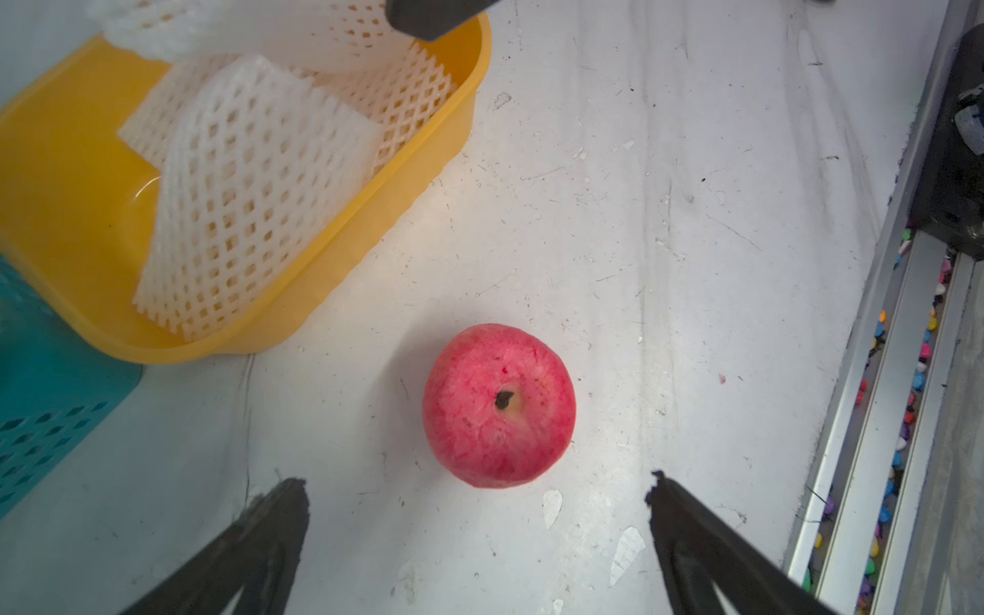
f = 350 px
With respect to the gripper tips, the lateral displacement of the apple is 7mm to the right.
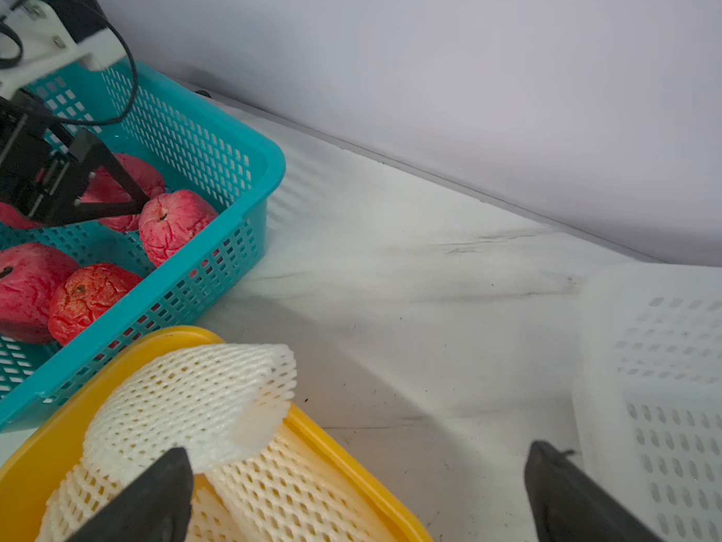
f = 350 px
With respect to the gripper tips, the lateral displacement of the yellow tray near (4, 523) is 197mm to the left.
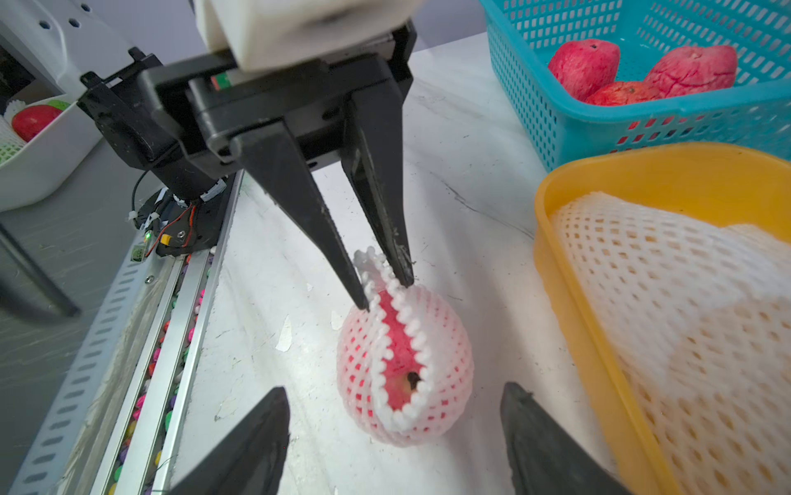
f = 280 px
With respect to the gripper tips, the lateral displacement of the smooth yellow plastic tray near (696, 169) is 224mm to the right.
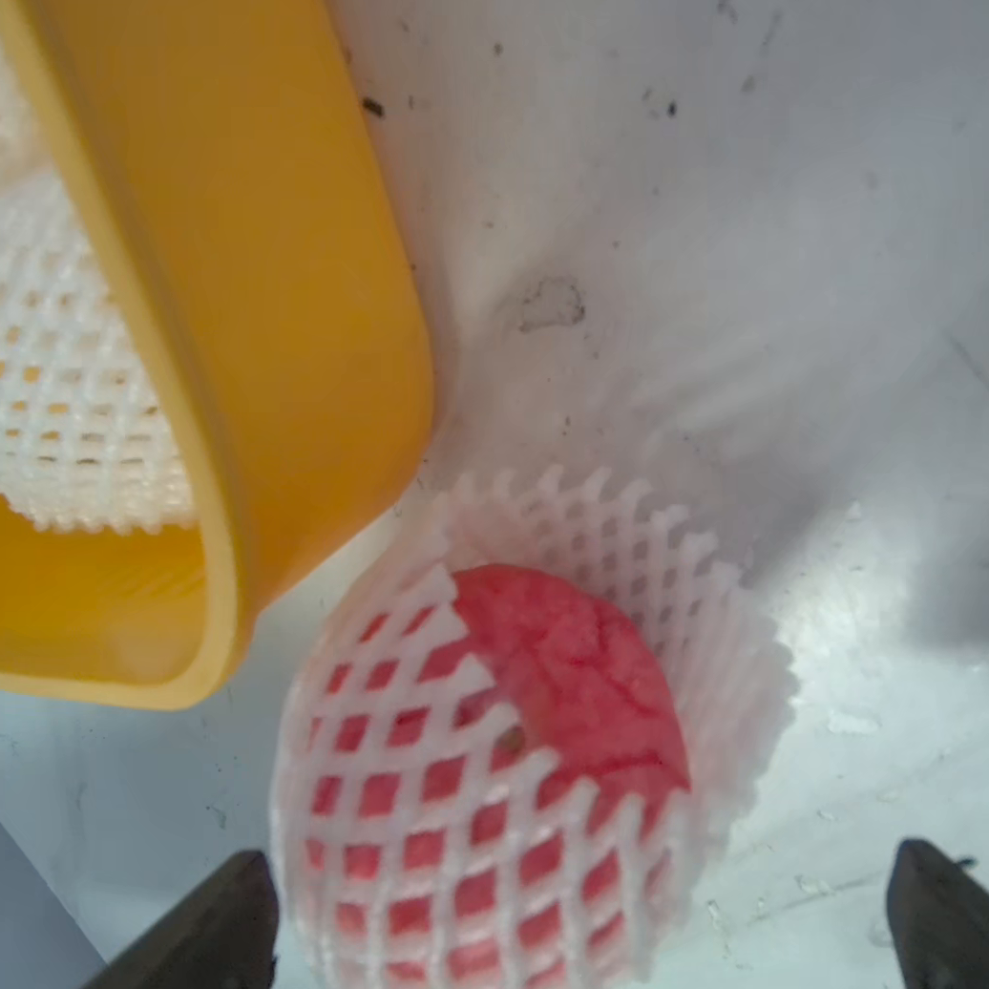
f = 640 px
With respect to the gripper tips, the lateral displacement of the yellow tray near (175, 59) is 51mm to the left.
